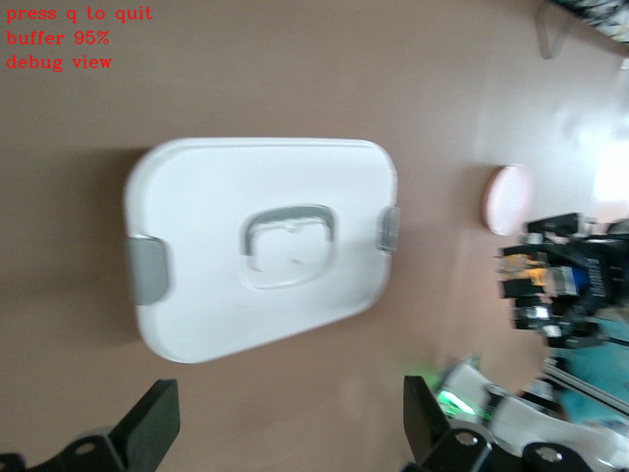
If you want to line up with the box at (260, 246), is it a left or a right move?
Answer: left
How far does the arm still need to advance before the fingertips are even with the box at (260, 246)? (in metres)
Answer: 0.266 m
